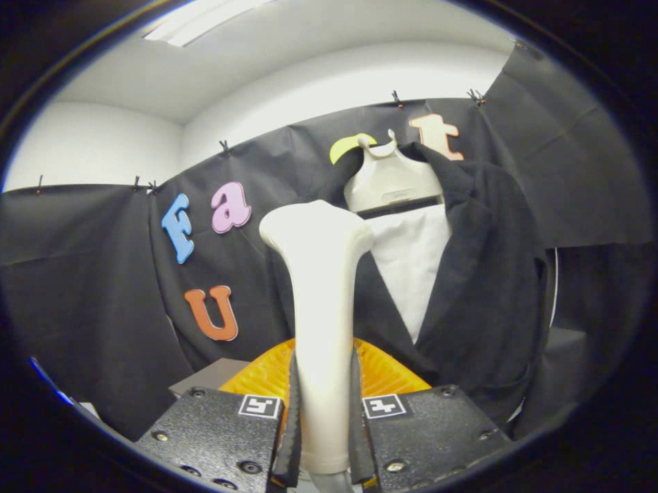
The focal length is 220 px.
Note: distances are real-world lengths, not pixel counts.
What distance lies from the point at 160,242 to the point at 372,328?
1116 mm

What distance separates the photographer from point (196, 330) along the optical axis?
0.86 metres

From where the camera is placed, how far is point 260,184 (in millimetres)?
796

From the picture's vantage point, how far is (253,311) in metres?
0.80

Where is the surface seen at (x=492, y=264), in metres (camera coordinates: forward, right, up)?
(0.225, 0.210, -0.025)

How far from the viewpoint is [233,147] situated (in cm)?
82.7

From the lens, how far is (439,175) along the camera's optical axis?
0.27m

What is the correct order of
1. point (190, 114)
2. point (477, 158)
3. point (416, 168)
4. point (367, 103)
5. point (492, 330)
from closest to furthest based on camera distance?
point (492, 330)
point (416, 168)
point (477, 158)
point (367, 103)
point (190, 114)

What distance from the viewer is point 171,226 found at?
0.88 meters

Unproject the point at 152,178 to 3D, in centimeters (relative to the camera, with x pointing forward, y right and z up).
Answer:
(105.6, -118.0, 52.8)

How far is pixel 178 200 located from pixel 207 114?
930 millimetres

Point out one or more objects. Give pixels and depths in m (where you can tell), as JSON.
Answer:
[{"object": "white panel", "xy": [411, 263], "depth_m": 0.266}, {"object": "black cloth wall", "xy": [87, 287]}, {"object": "black jacket", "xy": [487, 275], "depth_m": 0.226}, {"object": "cream hanger", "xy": [390, 178]}, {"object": "garment steamer", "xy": [322, 301]}]

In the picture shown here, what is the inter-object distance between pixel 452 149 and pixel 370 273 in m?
0.73

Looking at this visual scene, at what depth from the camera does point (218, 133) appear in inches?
43.13

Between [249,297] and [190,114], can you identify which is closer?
[249,297]

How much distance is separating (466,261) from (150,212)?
1.31 meters

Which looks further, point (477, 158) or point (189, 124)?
point (189, 124)

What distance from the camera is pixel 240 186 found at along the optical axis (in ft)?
2.67
